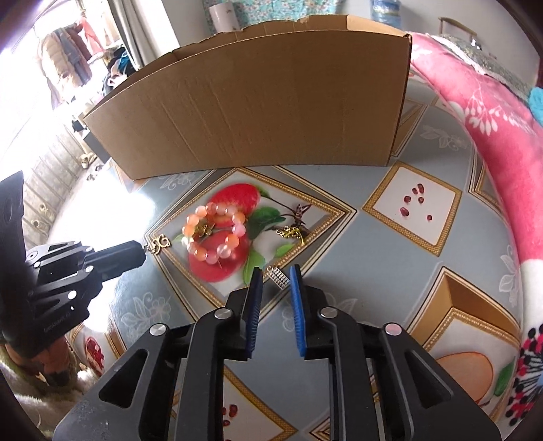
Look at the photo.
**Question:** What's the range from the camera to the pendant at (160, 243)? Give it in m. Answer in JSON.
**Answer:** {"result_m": 0.16}

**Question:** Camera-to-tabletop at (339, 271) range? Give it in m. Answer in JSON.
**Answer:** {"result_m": 0.12}

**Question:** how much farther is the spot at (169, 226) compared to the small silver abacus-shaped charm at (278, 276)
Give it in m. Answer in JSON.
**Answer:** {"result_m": 0.04}

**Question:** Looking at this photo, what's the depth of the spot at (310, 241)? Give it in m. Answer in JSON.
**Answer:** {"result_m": 0.14}

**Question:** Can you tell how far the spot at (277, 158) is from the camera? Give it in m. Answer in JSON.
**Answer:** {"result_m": 0.17}

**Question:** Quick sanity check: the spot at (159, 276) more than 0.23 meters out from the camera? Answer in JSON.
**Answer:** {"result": false}

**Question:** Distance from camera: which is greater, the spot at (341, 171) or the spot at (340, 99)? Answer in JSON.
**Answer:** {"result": "spot at (341, 171)"}

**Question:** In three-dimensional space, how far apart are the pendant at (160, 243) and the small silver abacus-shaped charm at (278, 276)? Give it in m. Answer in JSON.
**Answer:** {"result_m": 0.11}

